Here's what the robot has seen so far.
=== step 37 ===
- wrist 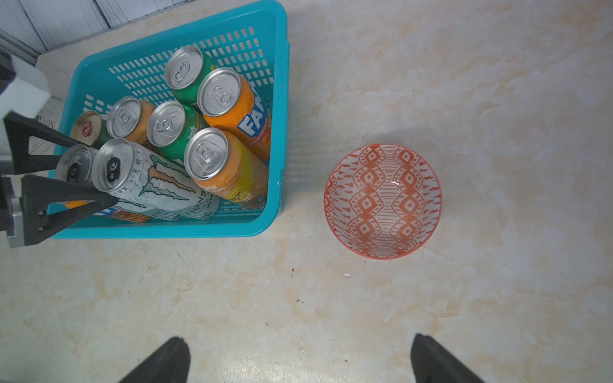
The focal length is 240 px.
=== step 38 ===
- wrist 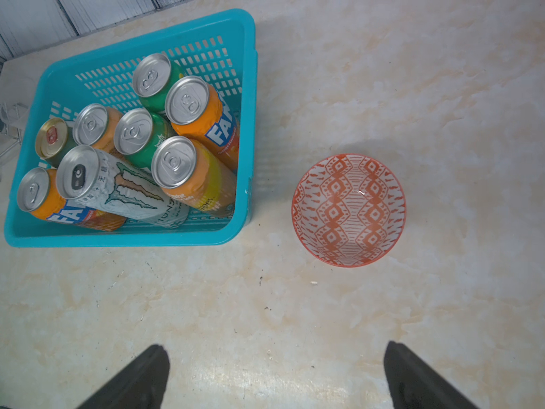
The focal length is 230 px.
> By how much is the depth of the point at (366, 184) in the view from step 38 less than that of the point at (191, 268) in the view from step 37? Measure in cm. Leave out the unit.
8.3
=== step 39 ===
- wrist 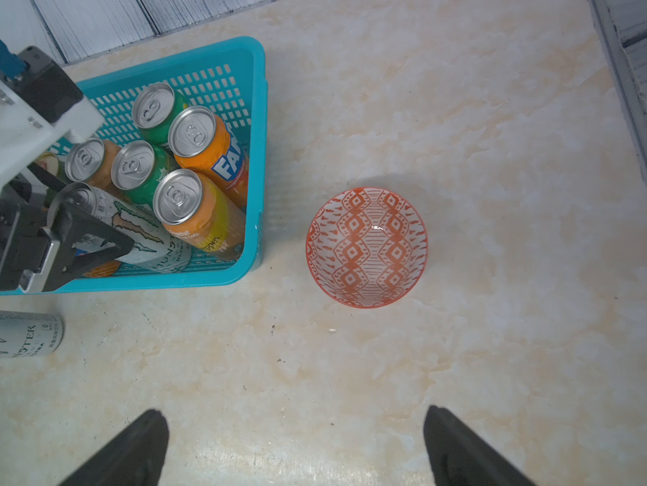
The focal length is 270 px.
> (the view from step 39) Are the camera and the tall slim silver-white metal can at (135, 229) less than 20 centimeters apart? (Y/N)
N
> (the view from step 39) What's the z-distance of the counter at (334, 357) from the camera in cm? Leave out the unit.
29.7
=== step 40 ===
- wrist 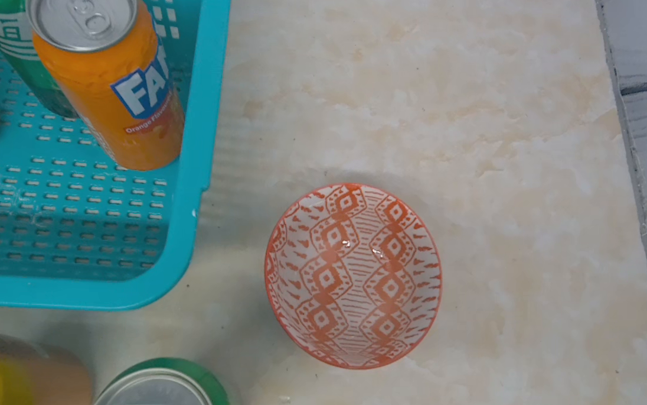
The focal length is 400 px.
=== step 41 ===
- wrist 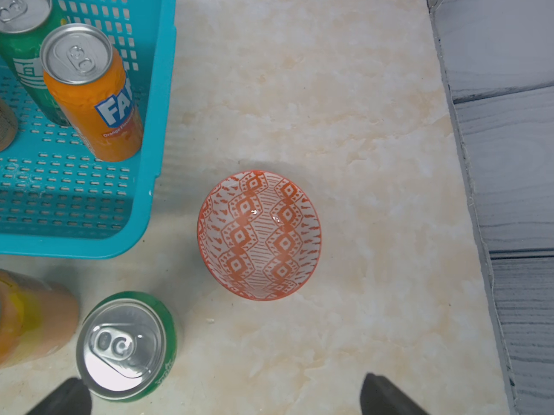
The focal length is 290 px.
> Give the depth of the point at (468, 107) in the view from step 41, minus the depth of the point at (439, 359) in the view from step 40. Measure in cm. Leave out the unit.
15.9
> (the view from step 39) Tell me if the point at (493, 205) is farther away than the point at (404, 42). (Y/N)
N
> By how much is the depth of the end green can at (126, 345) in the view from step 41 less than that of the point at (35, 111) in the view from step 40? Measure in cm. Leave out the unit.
16.5
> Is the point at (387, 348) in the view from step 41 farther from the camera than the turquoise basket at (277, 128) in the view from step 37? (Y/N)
Y
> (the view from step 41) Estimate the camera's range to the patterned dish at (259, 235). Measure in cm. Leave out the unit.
30.8
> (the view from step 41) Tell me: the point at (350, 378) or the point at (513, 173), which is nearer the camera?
point at (350, 378)
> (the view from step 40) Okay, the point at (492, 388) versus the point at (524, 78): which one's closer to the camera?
point at (492, 388)
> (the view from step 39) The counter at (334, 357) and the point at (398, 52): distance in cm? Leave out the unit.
37.8
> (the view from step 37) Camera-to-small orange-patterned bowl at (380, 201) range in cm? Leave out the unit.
28.6
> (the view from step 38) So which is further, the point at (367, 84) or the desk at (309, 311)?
point at (367, 84)
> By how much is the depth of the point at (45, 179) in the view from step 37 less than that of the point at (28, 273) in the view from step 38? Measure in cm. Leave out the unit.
24.2
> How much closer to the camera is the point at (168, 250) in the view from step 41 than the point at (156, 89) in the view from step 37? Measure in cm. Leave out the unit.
10.6
